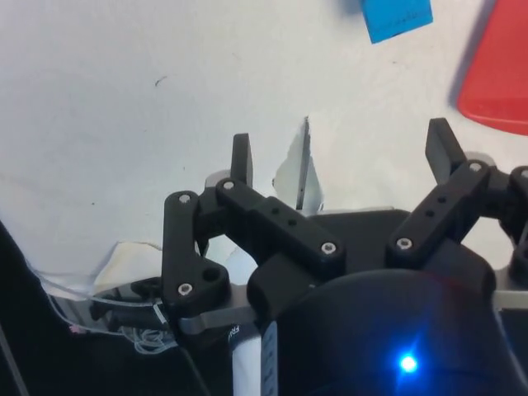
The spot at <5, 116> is 0 centimeters above the work surface.
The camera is 40 centimeters above the work surface.
